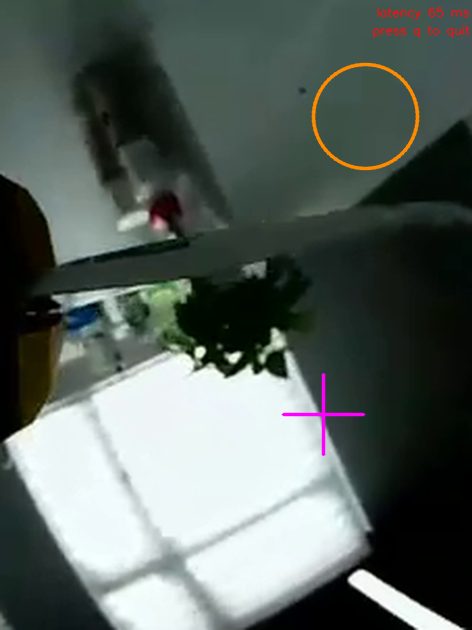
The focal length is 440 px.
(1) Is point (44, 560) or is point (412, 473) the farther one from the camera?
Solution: Point (412, 473) sits farther back.
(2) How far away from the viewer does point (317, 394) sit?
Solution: It's roughly 2.63 meters from the lens.
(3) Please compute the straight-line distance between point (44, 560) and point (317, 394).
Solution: 1.97 meters or so.
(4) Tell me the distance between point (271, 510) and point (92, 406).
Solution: roughly 1.24 meters
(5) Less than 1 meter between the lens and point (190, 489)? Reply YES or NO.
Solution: NO
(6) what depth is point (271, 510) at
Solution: Looks like 2.52 meters.
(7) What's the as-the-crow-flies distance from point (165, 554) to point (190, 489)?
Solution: My estimate is 0.45 meters.
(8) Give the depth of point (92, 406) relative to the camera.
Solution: The depth is 2.36 meters.
